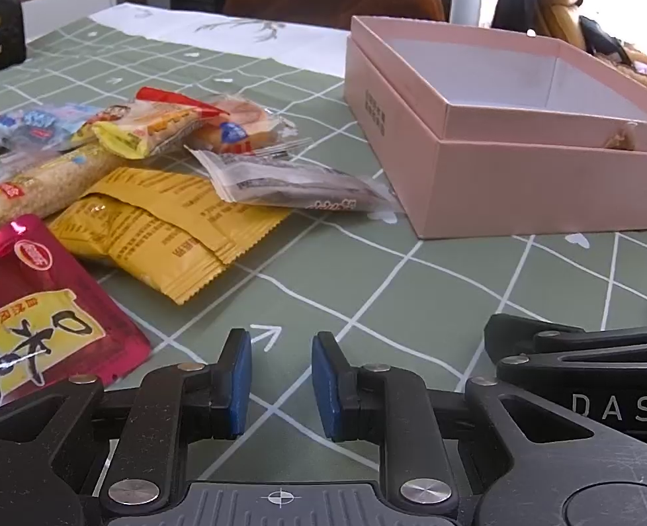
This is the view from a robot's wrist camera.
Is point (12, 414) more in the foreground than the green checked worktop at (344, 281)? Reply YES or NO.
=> YES
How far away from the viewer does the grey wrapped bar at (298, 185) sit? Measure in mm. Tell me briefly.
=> Around 219 mm.
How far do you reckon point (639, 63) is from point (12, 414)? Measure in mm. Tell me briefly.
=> I'd say 2330 mm.
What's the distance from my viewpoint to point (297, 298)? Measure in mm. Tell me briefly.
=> I'd say 198 mm.
